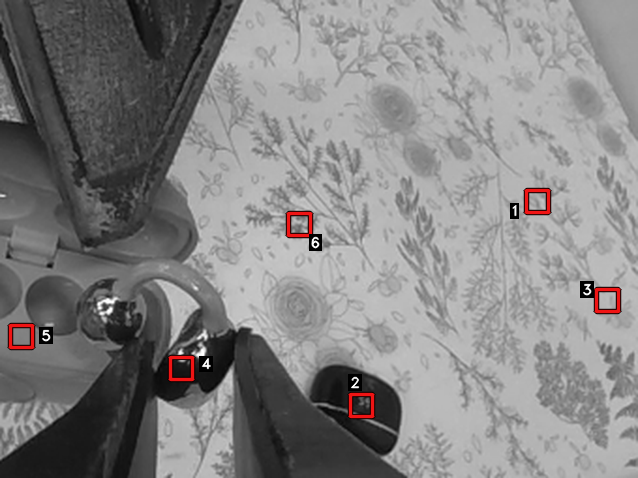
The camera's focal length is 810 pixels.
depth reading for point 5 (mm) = 152
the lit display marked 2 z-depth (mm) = 436
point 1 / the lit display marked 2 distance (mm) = 251
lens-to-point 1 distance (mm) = 615
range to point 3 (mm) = 607
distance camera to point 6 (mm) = 497
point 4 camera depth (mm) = 137
